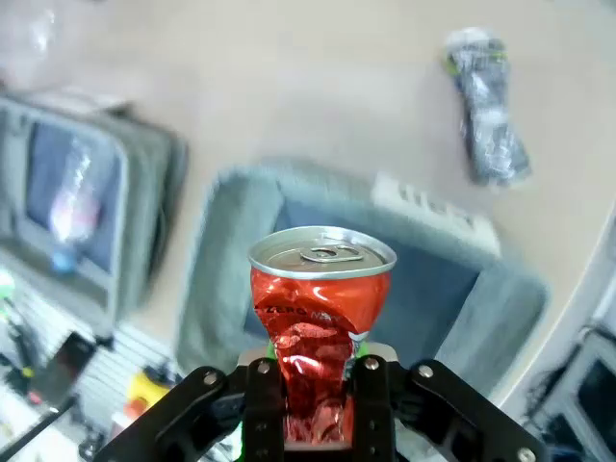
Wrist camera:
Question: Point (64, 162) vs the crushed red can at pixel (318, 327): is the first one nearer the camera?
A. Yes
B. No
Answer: B.

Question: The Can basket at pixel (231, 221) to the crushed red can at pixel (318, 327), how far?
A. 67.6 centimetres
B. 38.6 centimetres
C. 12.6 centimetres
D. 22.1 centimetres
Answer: D.

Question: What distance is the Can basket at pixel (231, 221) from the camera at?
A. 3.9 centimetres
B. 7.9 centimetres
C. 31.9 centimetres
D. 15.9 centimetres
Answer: C.

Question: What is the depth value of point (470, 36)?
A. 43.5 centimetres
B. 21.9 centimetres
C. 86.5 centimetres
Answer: B.

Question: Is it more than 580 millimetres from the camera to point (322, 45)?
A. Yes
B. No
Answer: B.

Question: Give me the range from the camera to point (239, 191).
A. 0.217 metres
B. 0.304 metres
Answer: B.

